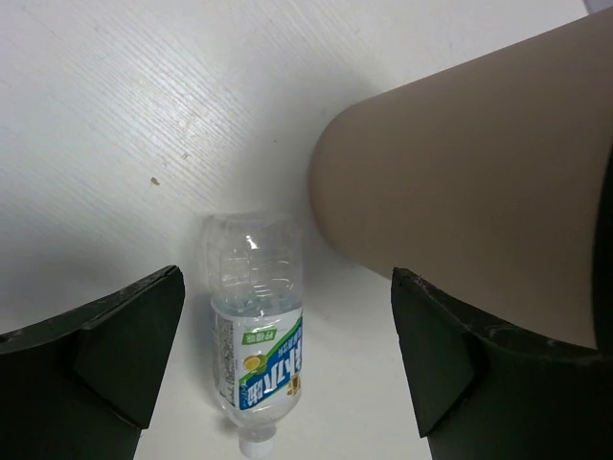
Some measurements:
Tell the distance of the fingers tips to the tan bin at (469, 192). Report lengths in inches. Number only. 3.4
